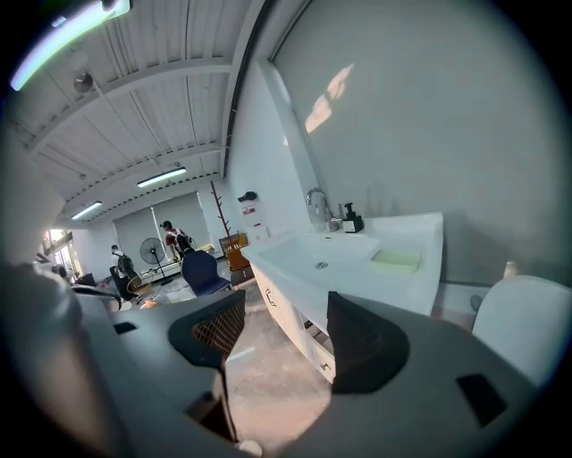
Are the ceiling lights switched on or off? Switched on
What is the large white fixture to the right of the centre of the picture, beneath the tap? It is a white sink basin.
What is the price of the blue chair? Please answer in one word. Unknown
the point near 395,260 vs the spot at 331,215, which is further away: The spot at 331,215.
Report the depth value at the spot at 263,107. 1.08 meters.
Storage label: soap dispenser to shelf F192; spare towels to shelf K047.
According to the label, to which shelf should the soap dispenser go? Shelf F192
